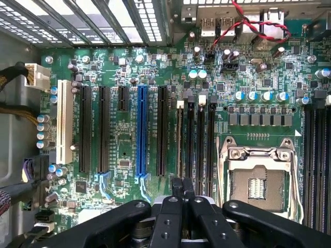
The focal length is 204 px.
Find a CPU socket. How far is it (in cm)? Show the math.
Position in the image: (257, 180)
Edge pixels: (219, 176), (297, 178)
Apparent size = √((297 - 219)² + (178 - 176)²) = 78 px
Actual size ≈ 7.3 cm
Depth = focal length × actual size / apparent size = 204 × 7.3 / 78 = 19.1 cm
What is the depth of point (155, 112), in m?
0.210
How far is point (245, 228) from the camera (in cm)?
9.6
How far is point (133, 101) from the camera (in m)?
0.213
